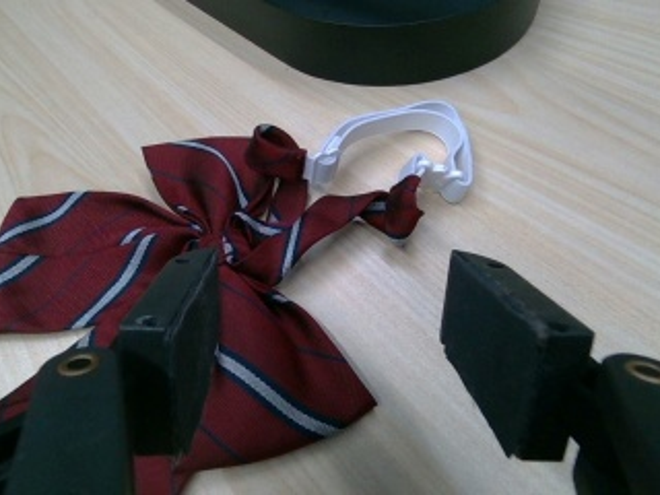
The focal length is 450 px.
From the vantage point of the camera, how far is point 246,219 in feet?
0.497

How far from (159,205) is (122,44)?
0.134m

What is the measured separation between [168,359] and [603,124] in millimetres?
194

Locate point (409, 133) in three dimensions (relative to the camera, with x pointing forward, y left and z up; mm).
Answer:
(193, -33, 48)

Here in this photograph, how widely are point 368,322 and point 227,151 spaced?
0.092 m

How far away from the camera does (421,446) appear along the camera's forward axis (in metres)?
0.124

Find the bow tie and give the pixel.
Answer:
[250,318]

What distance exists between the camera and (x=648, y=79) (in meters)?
0.203

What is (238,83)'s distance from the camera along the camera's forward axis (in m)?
0.222

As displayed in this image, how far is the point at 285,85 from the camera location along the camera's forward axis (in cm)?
21.8

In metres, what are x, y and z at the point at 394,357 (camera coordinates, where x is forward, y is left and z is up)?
(0.139, -0.019, -0.034)

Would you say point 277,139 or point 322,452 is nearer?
point 322,452

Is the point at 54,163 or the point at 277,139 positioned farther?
the point at 54,163

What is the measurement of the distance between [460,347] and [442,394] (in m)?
0.044

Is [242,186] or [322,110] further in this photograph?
[322,110]

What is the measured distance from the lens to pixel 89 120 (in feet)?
0.699

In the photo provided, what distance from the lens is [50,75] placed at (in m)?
0.239

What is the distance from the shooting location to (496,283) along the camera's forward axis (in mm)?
84
